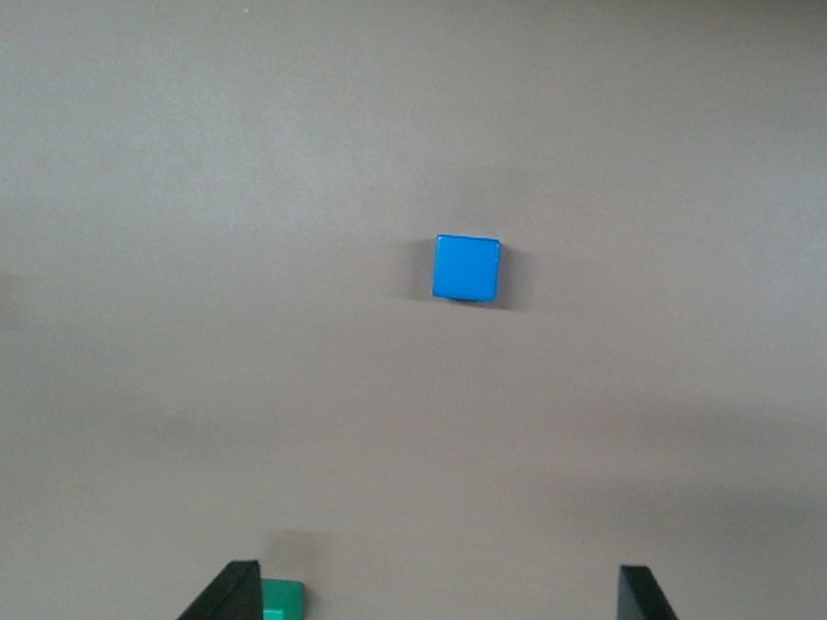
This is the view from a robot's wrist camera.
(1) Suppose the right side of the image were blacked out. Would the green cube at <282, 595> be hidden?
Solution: no
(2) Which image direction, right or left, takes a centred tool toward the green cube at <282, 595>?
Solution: left
